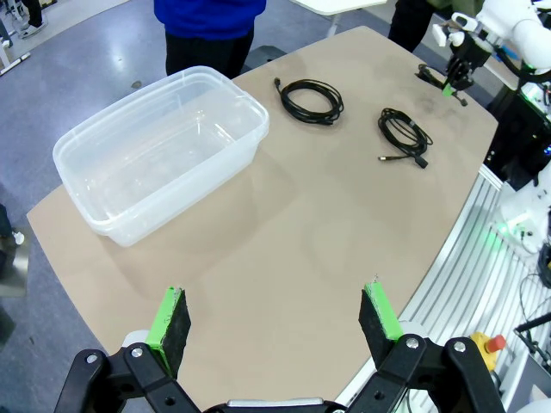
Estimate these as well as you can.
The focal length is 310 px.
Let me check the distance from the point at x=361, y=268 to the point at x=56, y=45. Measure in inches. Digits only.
125.3
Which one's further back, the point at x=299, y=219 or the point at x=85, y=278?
point at x=299, y=219
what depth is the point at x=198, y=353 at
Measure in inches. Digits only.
16.0
